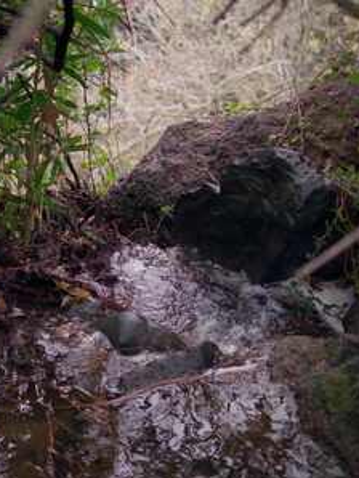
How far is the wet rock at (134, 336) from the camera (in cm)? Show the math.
Edge pixels: (99, 315), (171, 351)
Physical span ≈ 27.3 cm
Span in the image = sqrt((171 - 99)^2 + (351 - 315)^2) = 80 px
Focal length ≈ 710 px
Depth = focal length * physical span / span in the image = 710 * 27.3 / 80 = 242.3 cm
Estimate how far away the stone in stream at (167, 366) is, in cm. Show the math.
Edge pixels: (116, 386), (219, 351)
Physical span ≈ 33.8 cm
Span in the image = sqrt((219 - 116)^2 + (386 - 351)^2) = 109 px
Depth = focal length * physical span / span in the image = 710 * 33.8 / 109 = 220.2 cm
